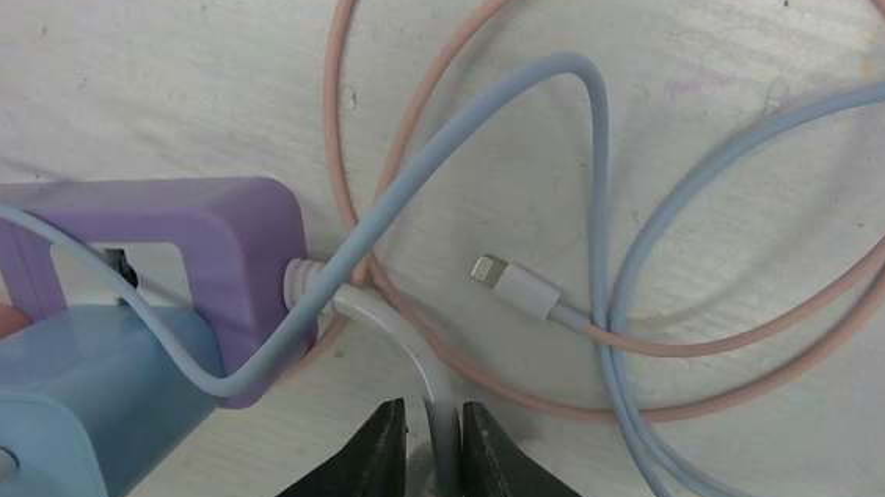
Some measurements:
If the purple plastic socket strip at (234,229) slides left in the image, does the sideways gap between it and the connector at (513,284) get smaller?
no
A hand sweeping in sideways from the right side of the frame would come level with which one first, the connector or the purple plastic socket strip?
the connector
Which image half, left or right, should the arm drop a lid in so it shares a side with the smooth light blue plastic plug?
left
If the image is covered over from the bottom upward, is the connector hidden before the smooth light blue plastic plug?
no
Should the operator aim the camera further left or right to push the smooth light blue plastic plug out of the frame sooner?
right
